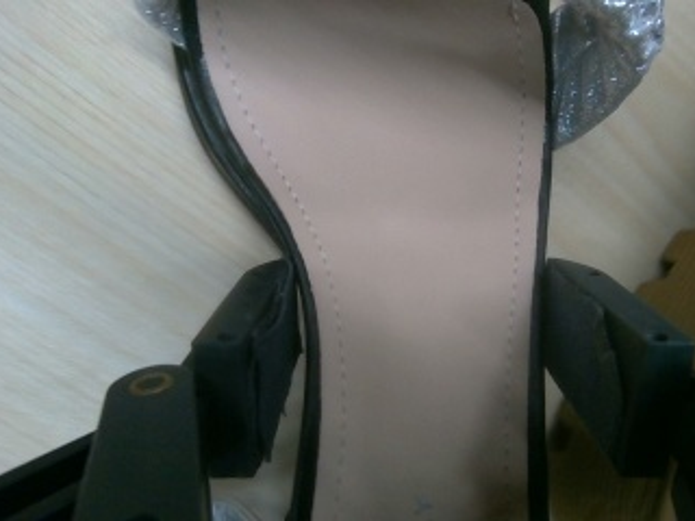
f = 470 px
The Euclidean distance from pixel [283, 255] to the black heeled shoe seen at [407, 163] measures 3.6 cm.
In the comparison between the desk seen at [48, 163] and the black heeled shoe seen at [407, 163], the closer to the camera is the black heeled shoe.
Comparing how far pixel [357, 116] and pixel [183, 211] are from the camera, the farther is pixel [183, 211].
Of pixel [7, 372] and pixel [331, 426], the more remote from the camera is pixel [7, 372].
distance from pixel [331, 426] to pixel [7, 372] is roughly 8.3 cm
From pixel [357, 116] to the desk seen at [48, 163] it is 7.6 cm.
Seen from the camera, pixel [283, 255] lies at a depth of 11.0 cm.
A string stretched from pixel [229, 422] to pixel [183, 211] would measure 6.5 cm.
